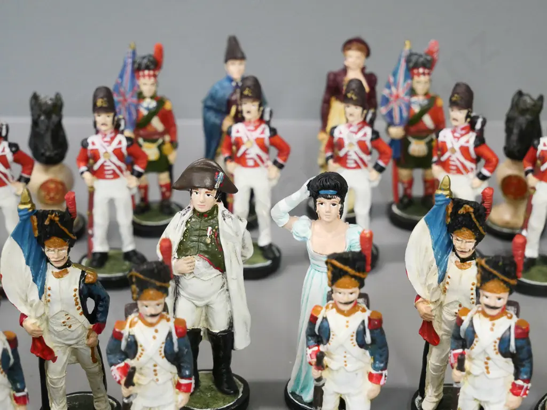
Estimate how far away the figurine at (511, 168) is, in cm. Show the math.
Endpoints: (527, 92), (504, 238)
Physical span ≈ 6.6 cm
Span in the image = √((527 - 504)² + (238 - 92)²) = 148 px
Focal length ≈ 1040 px
Depth = focal length × physical span / span in the image = 1040 × 6.6 / 148 = 46.4 cm
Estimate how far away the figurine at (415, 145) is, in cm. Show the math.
Endpoints: (405, 42), (417, 222)
Physical span ≈ 9.1 cm
Span in the image = √((417 - 405)² + (222 - 42)²) = 180 px
Depth = focal length × physical span / span in the image = 1040 × 9.1 / 180 = 52.6 cm
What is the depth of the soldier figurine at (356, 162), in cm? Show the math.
Endpoints: (352, 79), (368, 228)
Physical span ≈ 6.1 cm
Span in the image = √((368 - 352)² + (228 - 79)²) = 150 px
Depth = focal length × physical span / span in the image = 1040 × 6.1 / 150 = 42.3 cm
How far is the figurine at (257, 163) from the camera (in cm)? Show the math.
Endpoints: (244, 76), (274, 270)
Physical span ≈ 9.1 cm
Span in the image = √((274 - 244)² + (270 - 76)²) = 196 px
Depth = focal length × physical span / span in the image = 1040 × 9.1 / 196 = 48.3 cm
